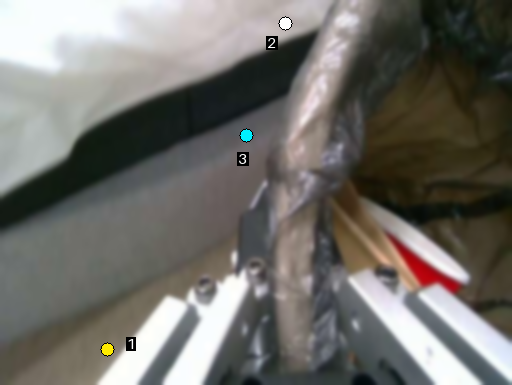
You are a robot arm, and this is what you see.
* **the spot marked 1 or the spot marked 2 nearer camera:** spot marked 2
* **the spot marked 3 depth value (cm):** 39.2
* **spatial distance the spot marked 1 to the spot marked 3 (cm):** 31.5
